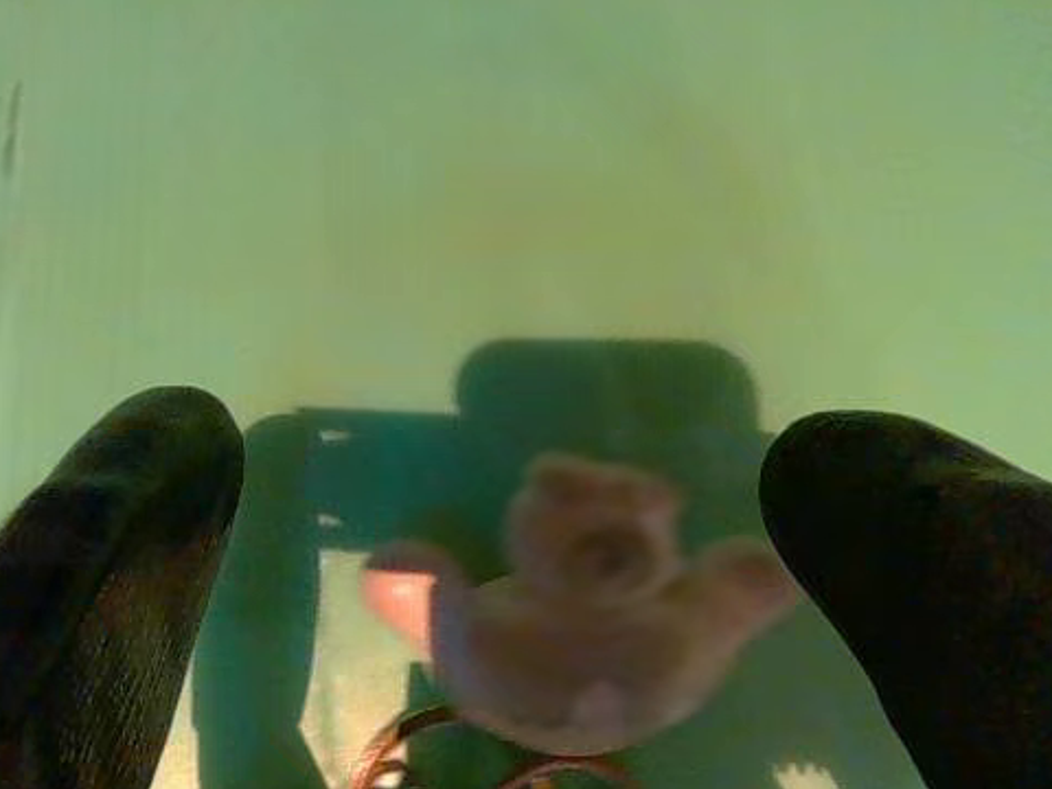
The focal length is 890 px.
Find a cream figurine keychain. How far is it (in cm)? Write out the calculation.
Location: (608, 636)
Endpoints: (452, 701), (678, 511)
Span in pixels = √((678 - 452)² + (701 - 511)²) = 295 px
Actual span ≈ 4.0 cm
Distance = focal length × actual span / span in pixels = 890 × 4.0 / 295 = 12.1 cm
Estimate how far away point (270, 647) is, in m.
0.119
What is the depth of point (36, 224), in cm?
14.2
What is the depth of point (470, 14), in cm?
15.5
